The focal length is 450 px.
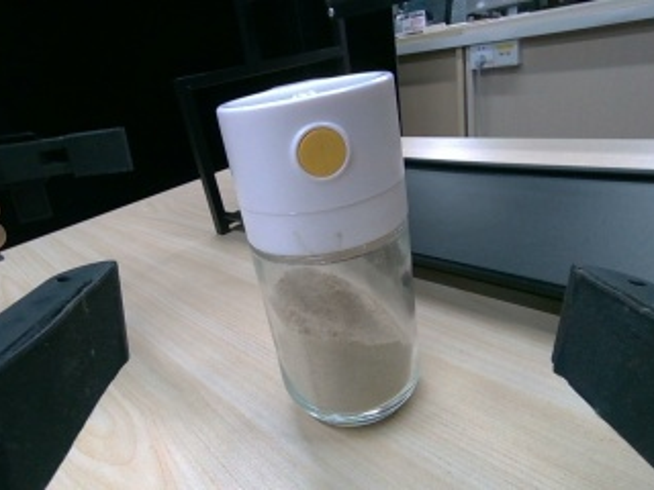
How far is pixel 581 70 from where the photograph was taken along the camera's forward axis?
1455mm

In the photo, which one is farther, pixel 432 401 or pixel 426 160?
pixel 426 160

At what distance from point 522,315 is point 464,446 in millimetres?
104

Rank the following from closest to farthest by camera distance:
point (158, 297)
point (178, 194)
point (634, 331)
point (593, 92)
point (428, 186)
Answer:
point (634, 331) → point (158, 297) → point (428, 186) → point (178, 194) → point (593, 92)

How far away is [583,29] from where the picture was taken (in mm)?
1409

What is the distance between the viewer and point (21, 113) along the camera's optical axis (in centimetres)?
108.8

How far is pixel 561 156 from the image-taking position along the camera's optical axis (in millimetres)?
520

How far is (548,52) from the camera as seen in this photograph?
1486mm

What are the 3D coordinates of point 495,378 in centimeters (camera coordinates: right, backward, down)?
(8.1, -21.9, 6.4)

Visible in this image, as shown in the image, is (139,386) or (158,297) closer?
(139,386)

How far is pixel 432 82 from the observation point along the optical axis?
1.76m

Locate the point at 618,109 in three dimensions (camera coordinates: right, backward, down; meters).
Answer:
(0.902, -1.440, -0.423)

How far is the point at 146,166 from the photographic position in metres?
1.34

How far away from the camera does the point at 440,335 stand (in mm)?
257

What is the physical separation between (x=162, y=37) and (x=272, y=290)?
1375 mm

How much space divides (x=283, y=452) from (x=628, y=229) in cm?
27.9

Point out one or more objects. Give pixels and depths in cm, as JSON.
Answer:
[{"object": "shaker", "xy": [328, 246], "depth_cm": 16.2}]

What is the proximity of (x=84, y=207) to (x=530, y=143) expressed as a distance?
117.0cm
